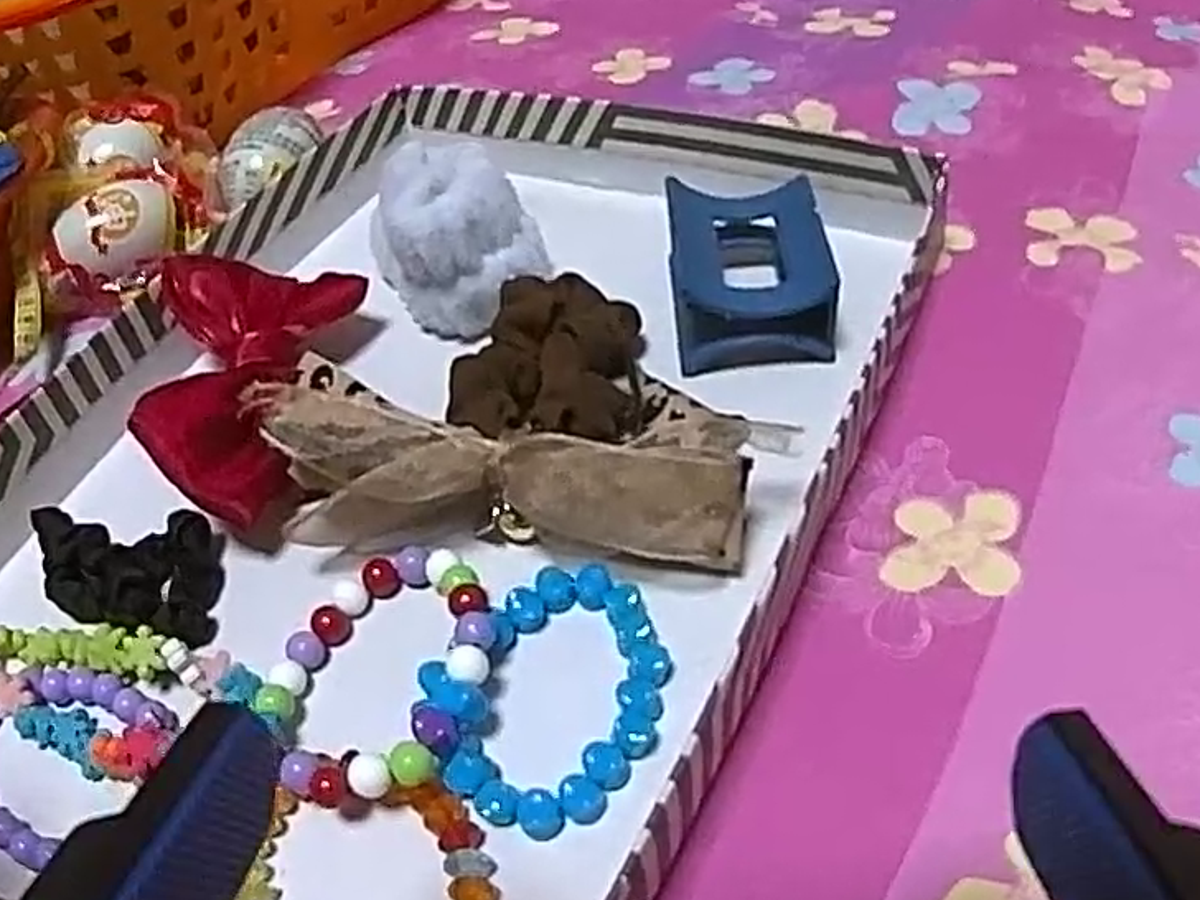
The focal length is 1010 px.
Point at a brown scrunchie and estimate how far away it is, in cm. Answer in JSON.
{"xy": [543, 353], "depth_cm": 28.3}
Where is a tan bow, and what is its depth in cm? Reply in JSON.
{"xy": [518, 477], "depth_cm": 24.0}
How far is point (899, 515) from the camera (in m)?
0.256
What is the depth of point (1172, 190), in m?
0.353
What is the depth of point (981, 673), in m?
0.220
